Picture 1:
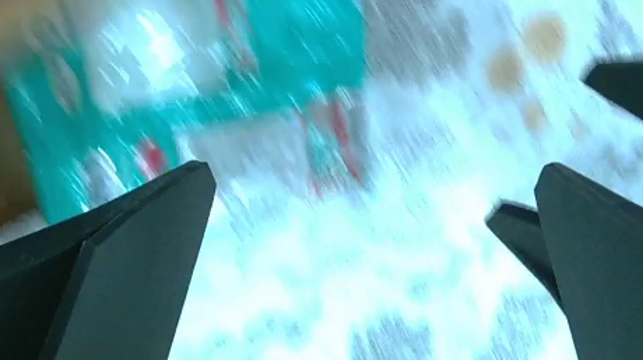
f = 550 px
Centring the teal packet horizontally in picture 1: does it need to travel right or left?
Right
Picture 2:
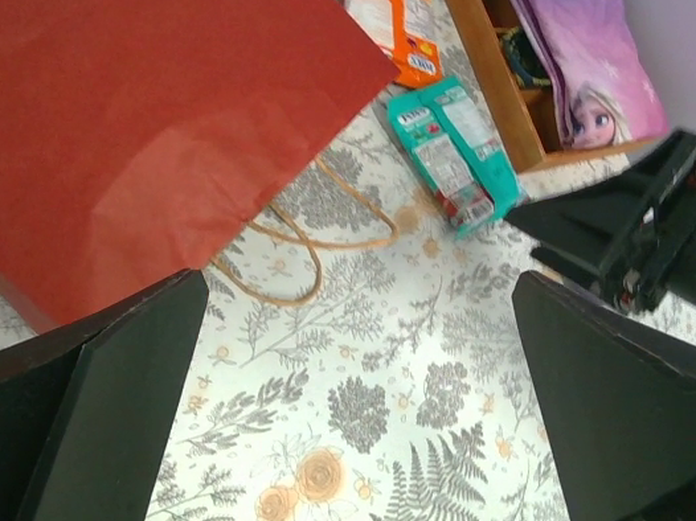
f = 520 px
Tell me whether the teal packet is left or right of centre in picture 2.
Right
